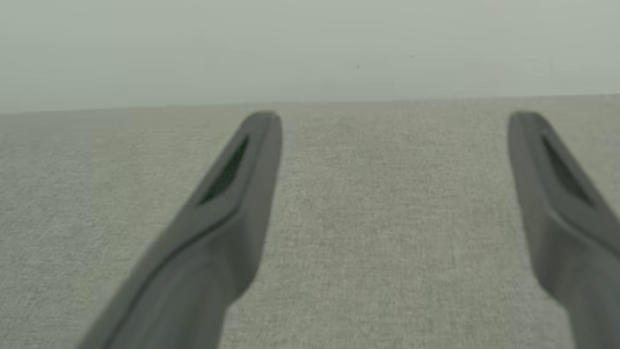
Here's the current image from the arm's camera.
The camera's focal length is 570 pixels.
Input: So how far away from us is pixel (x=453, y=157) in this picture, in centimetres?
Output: The depth is 40.1 centimetres.
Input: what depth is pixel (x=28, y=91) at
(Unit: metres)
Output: Looks like 0.793 metres.
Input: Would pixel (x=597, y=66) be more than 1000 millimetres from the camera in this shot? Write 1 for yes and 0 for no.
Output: 0
